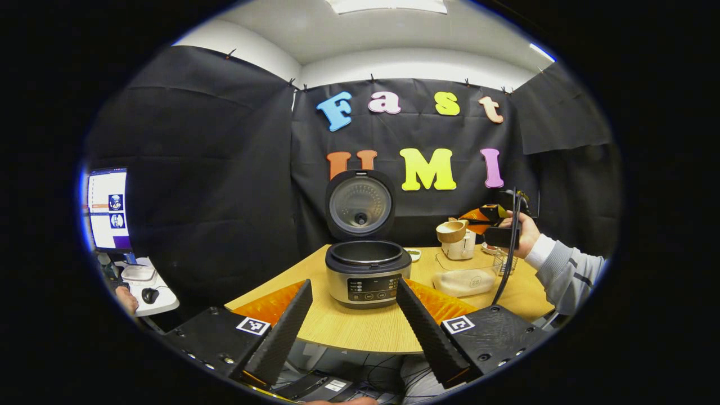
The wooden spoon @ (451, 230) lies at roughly 15 in from the camera.
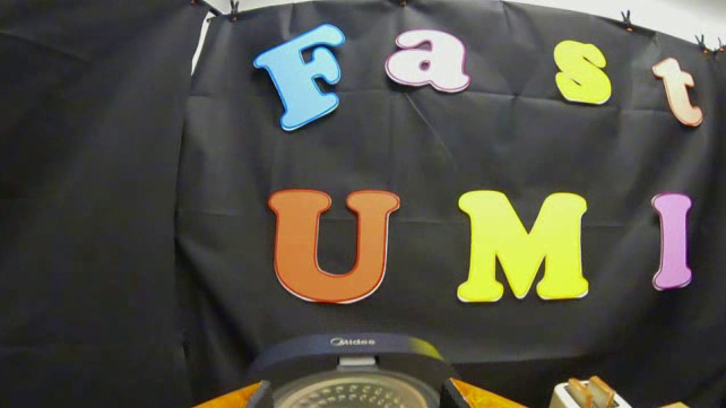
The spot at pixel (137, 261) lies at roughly 29 in from the camera.
